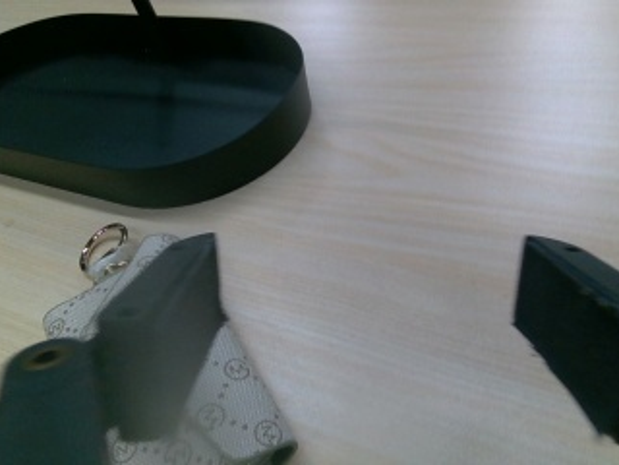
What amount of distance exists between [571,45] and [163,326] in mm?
311

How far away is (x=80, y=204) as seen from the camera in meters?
0.246

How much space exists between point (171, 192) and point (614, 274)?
0.650ft

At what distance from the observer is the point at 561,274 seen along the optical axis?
7.5 cm

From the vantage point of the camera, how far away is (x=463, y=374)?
0.150 m

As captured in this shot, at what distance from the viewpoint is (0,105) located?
1.113ft

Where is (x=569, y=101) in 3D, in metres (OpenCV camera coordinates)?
(0.150, -0.075, 0.233)

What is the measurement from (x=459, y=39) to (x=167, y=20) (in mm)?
218

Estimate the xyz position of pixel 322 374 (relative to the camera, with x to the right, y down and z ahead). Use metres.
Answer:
(0.005, 0.054, 0.160)

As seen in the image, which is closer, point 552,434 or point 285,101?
point 552,434

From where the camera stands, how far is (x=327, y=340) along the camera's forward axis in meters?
0.168

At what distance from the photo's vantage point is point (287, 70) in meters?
0.294

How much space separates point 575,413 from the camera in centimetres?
13.6

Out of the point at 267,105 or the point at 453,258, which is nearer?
the point at 453,258

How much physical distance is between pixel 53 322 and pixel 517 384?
0.178 m

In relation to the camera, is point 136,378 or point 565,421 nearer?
point 136,378

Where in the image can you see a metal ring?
[101, 237]

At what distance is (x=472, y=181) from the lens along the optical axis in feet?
0.681
